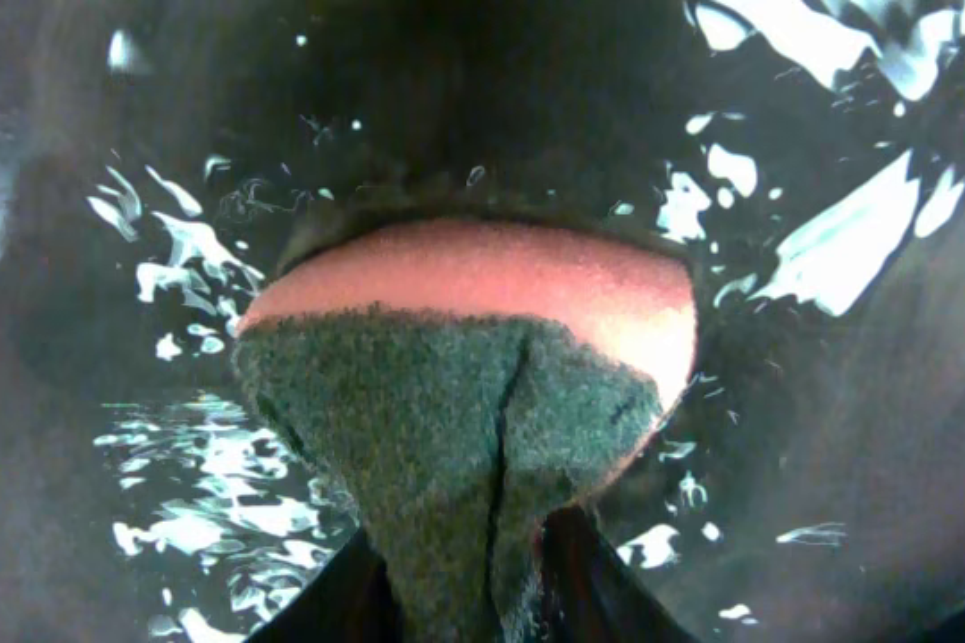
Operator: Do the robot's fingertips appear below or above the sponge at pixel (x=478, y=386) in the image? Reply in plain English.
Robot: In the image, the robot's fingertips are below the sponge at pixel (x=478, y=386).
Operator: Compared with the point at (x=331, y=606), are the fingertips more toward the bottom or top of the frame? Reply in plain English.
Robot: The fingertips are closer to the top edge than the point at (x=331, y=606).
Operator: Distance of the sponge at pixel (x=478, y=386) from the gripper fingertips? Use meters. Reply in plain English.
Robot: Measured at the fingertips, my distance to the sponge at pixel (x=478, y=386) is 0.04m.
